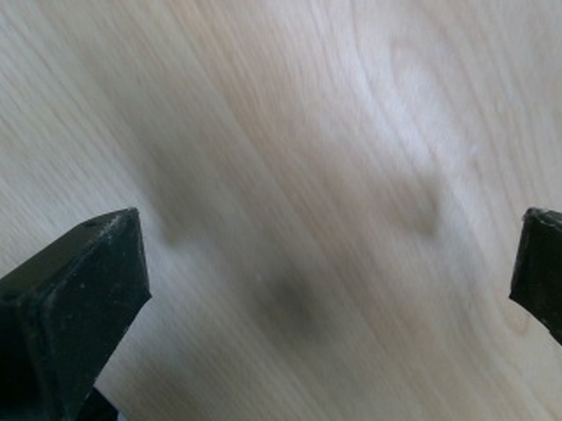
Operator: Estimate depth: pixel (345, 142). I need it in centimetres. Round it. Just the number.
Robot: 11
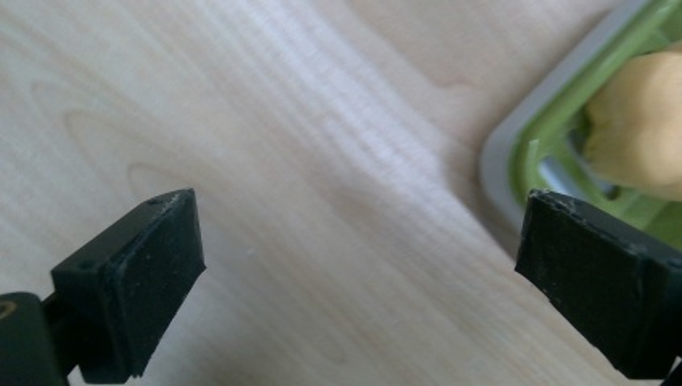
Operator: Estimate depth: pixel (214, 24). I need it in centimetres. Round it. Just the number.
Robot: 14
